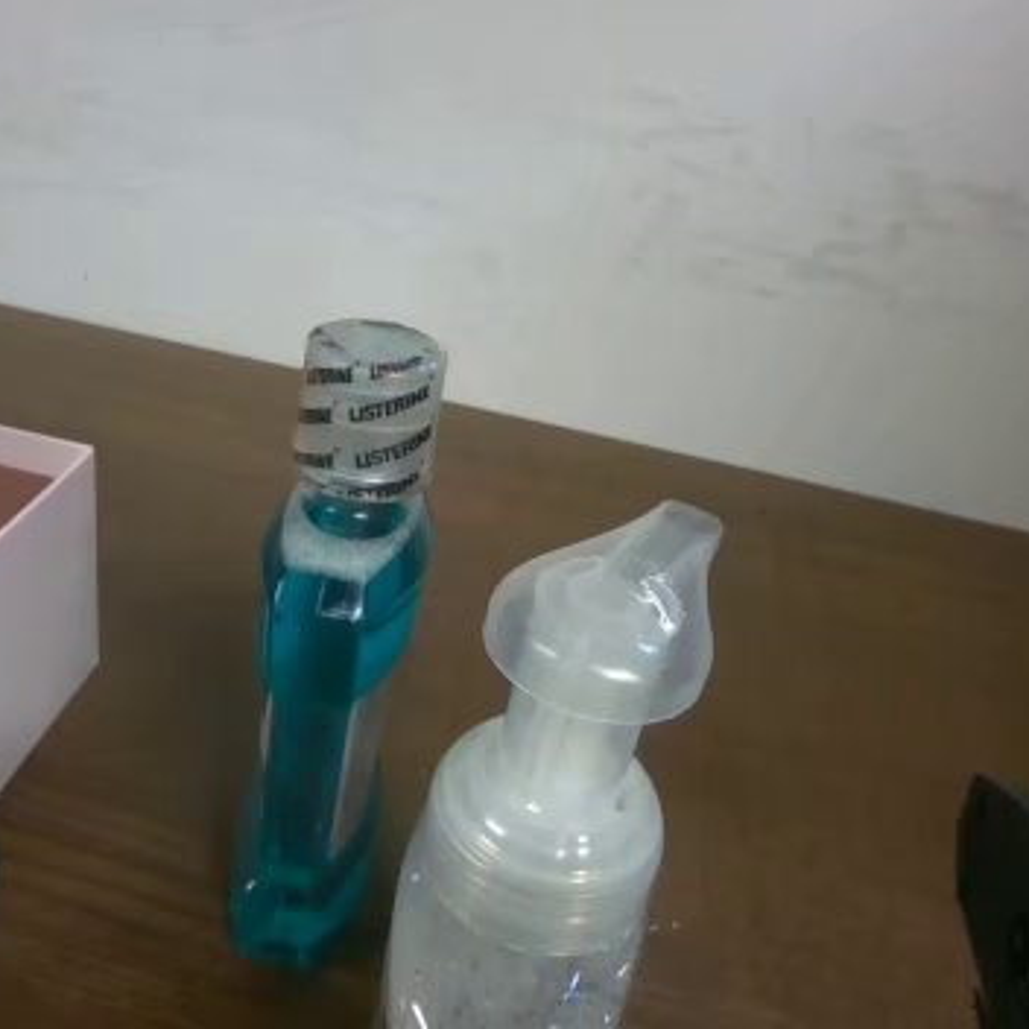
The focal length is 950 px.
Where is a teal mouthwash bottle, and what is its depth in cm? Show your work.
Position in the image: (352, 530)
Opposite edges: (263, 630), (401, 655)
Size in pixels = √((401 - 263)² + (655 - 630)²) = 140 px
Actual size ≈ 3.2 cm
Depth = focal length · actual size / size in pixels = 950 · 3.2 / 140 = 21.7 cm
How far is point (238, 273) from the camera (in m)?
0.612
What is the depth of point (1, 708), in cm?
28.9
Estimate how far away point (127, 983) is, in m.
0.254
